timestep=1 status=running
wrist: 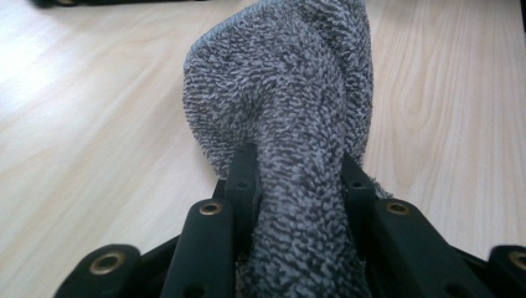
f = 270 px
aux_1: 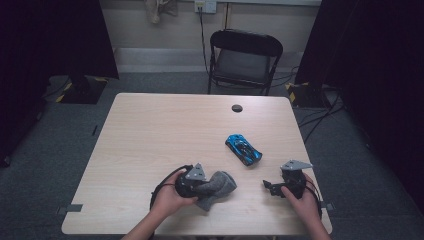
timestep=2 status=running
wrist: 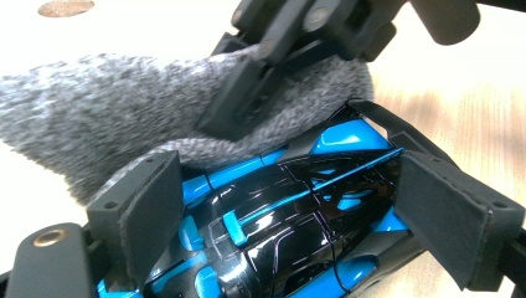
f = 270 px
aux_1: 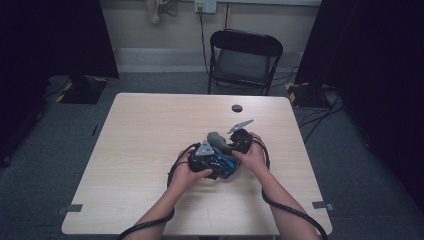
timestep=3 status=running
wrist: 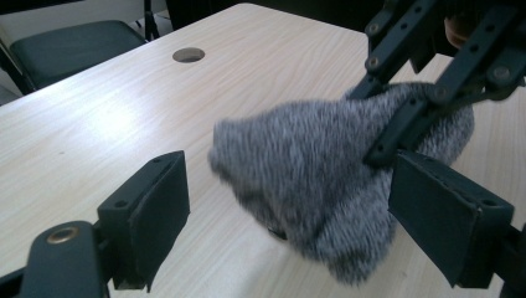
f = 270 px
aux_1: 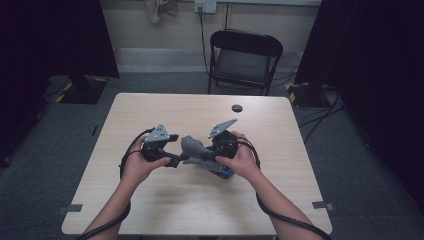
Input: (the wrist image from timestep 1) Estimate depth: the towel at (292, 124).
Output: Depth: 82 mm.
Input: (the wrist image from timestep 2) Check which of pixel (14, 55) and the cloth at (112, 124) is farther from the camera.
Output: Pixel (14, 55) sits farther back.
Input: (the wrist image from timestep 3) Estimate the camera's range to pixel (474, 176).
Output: About 264 mm from the camera.
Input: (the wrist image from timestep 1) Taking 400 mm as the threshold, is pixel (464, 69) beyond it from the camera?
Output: no
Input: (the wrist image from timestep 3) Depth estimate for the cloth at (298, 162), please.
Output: Depth: 107 mm.
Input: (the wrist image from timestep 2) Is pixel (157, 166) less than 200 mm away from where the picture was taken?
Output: yes
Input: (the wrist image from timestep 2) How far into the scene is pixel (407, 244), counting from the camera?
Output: The camera is 92 mm from pixel (407, 244).
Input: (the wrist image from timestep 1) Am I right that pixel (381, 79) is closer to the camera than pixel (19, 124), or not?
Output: no
